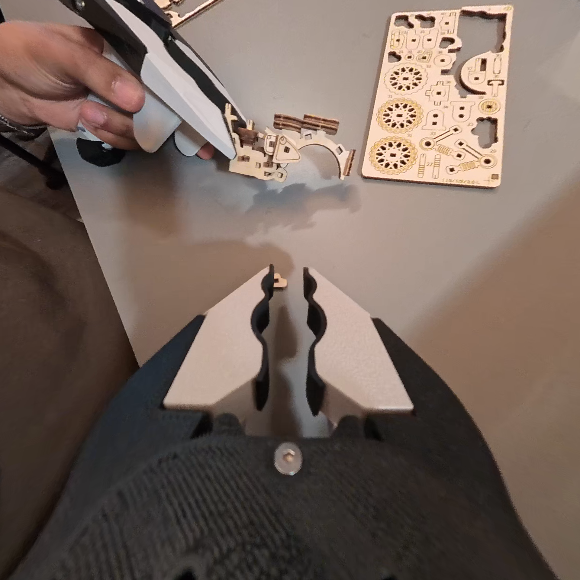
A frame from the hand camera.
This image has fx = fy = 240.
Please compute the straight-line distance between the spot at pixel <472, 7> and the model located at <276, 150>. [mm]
Somewhere around 217 mm.

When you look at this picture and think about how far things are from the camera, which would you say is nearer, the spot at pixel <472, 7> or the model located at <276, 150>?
The model located at <276, 150> is nearer.

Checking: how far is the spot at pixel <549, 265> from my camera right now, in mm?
Close to 148 mm.

